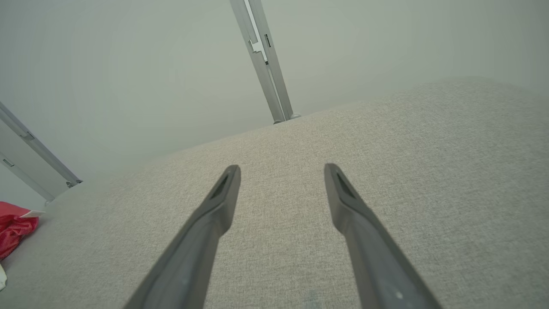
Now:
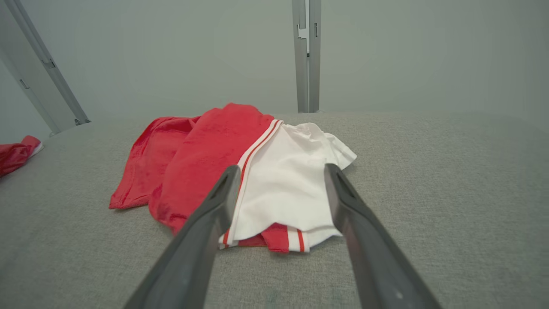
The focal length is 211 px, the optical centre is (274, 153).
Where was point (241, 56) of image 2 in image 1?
[205, 83]
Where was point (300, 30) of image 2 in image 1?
[253, 44]
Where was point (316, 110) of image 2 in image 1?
[291, 114]
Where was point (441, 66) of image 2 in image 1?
[396, 42]
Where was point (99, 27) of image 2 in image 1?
[65, 90]
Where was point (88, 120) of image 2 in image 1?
[79, 180]
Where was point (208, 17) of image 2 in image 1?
[163, 55]
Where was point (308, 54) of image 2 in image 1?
[266, 62]
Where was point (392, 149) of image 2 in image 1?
[353, 144]
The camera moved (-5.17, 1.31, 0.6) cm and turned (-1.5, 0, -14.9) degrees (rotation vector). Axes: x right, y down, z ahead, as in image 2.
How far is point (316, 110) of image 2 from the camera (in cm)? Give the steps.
Same point in image 1: (291, 114)
Lens distortion: small
Without the rotation = (291, 114) rotated by (1.5, 0, 14.9) degrees = (301, 114)
Parallax in x = 301 - 316 = -15 px
Pixels from centre = 301 - 274 = 27 px
Depth = (focal length * move right - pixels from centre * move ahead) / parallax = (211 * (-5.17) - 27 * 0.6) / (-15) = (-1090.87 - 16.2) / (-15) = -1107.07 / (-15) = 73.8 cm
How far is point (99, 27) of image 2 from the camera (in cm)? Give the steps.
Same point in image 1: (65, 90)
Lens distortion: too large to triangulate
Depth by eye ~ 69.6 cm
